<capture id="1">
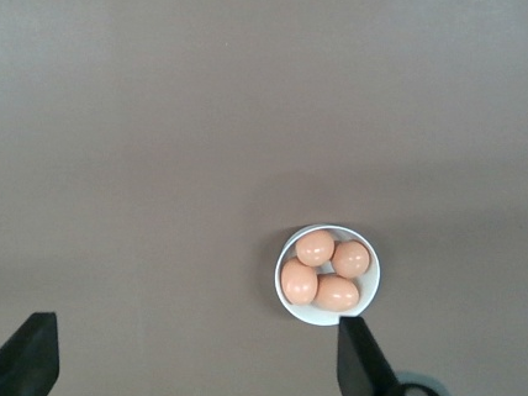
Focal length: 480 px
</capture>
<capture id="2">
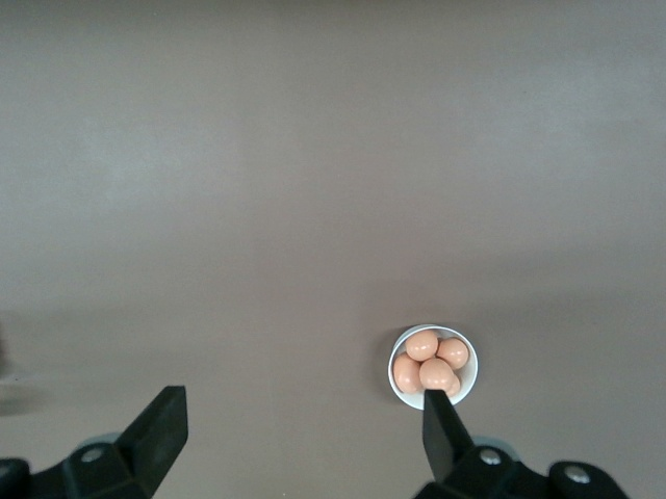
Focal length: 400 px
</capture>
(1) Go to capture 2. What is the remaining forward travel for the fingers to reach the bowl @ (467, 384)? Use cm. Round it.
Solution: Close to 35 cm.
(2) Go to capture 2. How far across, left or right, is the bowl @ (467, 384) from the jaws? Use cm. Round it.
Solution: My estimate is 19 cm right.
